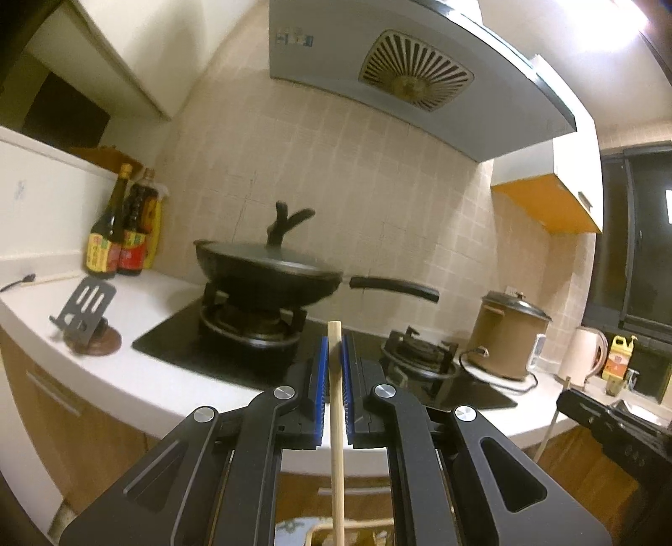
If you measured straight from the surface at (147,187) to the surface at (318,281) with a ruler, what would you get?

About 0.542 meters.

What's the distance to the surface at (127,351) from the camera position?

About 0.246 meters.

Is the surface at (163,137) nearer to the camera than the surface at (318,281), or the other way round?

The surface at (318,281).

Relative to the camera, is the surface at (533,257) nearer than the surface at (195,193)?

No.

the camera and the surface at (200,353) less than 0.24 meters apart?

No.

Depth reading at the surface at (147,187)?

About 0.524 meters.

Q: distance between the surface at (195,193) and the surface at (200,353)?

About 0.591 meters.

